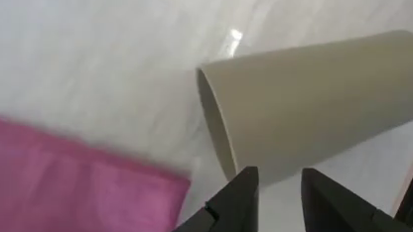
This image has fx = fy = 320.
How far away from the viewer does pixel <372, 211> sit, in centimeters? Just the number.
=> 6.8
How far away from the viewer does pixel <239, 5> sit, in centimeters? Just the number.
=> 20.2
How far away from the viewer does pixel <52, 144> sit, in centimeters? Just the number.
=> 21.0
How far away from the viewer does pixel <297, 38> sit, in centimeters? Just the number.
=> 20.5
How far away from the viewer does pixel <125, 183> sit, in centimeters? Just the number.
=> 21.2
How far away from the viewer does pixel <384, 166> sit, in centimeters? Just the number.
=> 21.9
